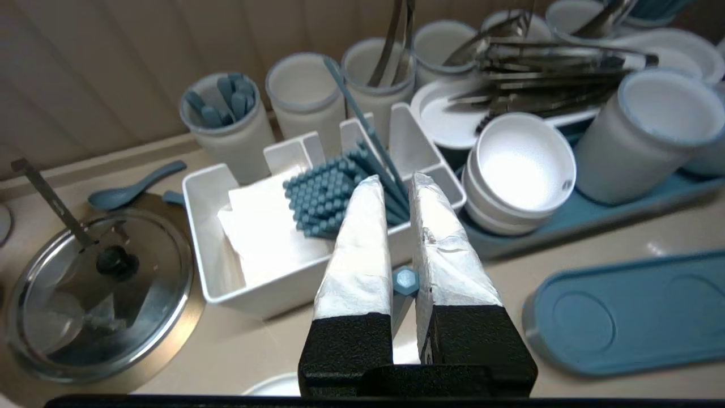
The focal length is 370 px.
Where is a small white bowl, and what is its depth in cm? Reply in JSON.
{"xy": [524, 165], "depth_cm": 42.8}
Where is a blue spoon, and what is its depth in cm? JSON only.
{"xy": [109, 199], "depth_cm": 55.0}
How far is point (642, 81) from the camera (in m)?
0.400
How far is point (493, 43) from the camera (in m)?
0.457
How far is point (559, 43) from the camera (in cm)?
44.7
